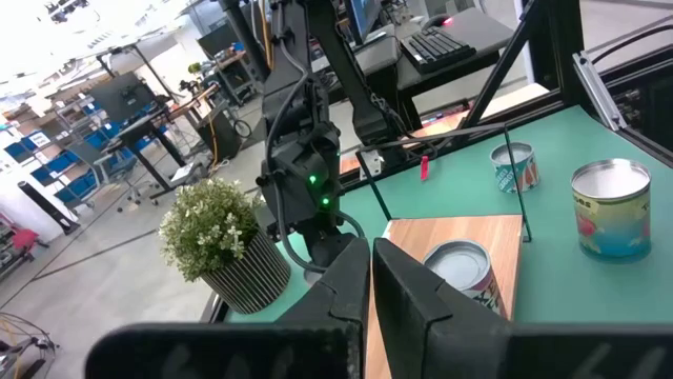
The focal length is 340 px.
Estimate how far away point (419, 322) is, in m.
0.06
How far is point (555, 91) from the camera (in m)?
0.67
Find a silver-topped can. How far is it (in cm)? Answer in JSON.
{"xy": [522, 148], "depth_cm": 52.6}
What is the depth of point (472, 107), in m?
0.68
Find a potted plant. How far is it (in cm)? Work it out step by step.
Position in the image: (221, 252)
Opposite edges: (172, 207), (287, 279)
Span in the image = sqrt((287 - 172)**2 + (279 - 207)**2) = 136 px
True span ~ 22.8 cm
Depth = focal length * true span / span in the image = 340 * 22.8 / 136 = 57.0 cm
